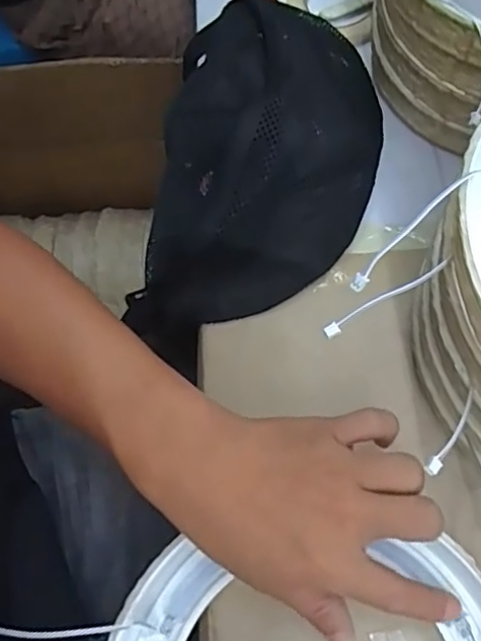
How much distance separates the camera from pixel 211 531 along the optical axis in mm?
314

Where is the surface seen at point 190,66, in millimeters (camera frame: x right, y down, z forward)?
(-41, -212, 485)

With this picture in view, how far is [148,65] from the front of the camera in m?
0.661

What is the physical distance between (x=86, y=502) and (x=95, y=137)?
1.581 ft

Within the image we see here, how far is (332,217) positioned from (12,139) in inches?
21.69

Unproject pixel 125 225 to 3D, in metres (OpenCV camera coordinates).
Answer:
(-0.171, -0.146, 0.909)

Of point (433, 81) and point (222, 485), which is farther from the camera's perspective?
point (433, 81)

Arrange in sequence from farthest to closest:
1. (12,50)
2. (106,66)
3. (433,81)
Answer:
1. (12,50)
2. (106,66)
3. (433,81)

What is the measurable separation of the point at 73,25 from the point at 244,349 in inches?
23.20

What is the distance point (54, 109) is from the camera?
741 mm

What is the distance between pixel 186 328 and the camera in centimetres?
43.1

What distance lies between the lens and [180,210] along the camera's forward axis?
16.32 inches

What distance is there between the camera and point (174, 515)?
0.315m

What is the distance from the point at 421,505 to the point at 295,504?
62mm

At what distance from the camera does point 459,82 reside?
14.99 inches

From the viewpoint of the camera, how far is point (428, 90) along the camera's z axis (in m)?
0.402

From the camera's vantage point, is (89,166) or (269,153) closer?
(269,153)

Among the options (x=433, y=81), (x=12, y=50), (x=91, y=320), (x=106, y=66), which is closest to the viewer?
(x=91, y=320)

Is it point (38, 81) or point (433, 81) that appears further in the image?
point (38, 81)

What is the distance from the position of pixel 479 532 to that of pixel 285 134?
0.273 metres

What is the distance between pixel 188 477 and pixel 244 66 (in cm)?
30.1

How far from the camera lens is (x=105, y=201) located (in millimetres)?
952

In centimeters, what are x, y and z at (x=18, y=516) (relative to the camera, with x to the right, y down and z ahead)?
(-13.9, 12.1, 41.7)
